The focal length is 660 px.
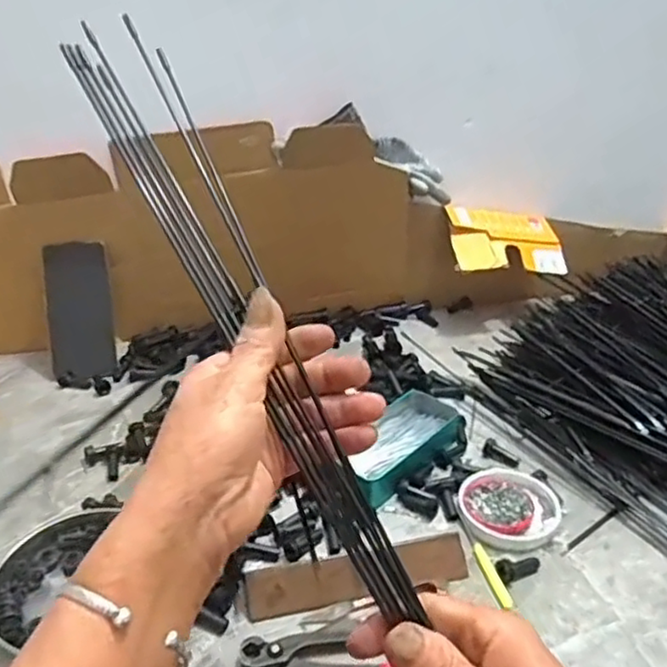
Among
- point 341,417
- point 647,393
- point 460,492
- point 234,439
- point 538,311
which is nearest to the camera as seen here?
point 234,439

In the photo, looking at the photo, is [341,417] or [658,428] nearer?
[341,417]

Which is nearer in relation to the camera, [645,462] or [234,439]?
[234,439]

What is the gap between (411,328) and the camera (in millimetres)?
954

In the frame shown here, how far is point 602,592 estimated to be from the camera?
543mm

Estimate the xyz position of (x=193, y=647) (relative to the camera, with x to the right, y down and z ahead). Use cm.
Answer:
(-10.4, 23.4, 49.2)

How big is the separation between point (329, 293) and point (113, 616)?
2.970 feet

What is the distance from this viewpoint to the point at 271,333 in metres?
0.333

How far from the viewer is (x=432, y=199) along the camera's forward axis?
901 mm

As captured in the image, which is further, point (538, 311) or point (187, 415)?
point (538, 311)

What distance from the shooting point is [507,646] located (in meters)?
0.295

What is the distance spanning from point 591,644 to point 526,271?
20.73 inches

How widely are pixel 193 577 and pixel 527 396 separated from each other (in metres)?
0.554

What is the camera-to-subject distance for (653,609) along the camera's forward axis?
52.9 cm

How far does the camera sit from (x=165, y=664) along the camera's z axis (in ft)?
0.864

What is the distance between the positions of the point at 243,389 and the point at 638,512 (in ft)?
1.554

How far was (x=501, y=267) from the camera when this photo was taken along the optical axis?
0.891 metres

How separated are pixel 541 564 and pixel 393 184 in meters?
0.526

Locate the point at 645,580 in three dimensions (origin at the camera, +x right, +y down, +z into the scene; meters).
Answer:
(0.264, 0.209, 0.558)

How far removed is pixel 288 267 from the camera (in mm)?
1132

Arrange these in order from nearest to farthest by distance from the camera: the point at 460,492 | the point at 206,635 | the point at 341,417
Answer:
the point at 341,417 → the point at 206,635 → the point at 460,492

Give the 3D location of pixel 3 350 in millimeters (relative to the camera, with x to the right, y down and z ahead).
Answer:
(-449, 24, 897)

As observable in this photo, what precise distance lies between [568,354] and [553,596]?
314 millimetres
